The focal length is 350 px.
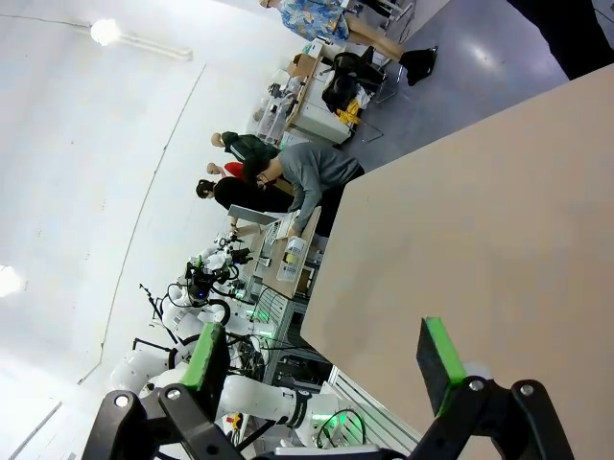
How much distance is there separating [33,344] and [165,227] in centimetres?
284.4

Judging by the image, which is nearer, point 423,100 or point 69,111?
point 423,100

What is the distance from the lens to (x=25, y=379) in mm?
3366

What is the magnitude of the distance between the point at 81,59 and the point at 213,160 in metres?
2.705

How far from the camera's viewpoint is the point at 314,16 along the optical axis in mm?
2561

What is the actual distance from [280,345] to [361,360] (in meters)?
1.493

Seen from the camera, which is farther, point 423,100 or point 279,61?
point 279,61

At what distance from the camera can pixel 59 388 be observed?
11.824 ft

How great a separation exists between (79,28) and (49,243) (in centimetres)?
334.3

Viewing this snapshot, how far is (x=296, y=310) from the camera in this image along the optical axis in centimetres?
217.0

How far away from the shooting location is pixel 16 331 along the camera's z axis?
371.4 centimetres

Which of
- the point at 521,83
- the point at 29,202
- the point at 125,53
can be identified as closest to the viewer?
the point at 521,83

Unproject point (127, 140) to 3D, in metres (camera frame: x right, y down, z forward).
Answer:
(-2.572, -1.354, 4.330)

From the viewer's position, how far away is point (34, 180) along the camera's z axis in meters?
3.802

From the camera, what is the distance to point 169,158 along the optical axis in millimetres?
4573

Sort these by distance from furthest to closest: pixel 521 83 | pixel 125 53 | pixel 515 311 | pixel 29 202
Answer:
pixel 125 53 > pixel 29 202 > pixel 521 83 > pixel 515 311

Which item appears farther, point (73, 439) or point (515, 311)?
point (73, 439)

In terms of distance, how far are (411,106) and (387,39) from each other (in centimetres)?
69.3

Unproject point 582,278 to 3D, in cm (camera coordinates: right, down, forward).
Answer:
(33.0, 5.1, 32.4)

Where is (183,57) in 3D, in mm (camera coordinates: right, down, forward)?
(-1844, -2638, 4420)

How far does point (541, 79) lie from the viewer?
1489mm

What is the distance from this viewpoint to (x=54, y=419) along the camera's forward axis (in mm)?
2962

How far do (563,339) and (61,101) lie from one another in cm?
565.8
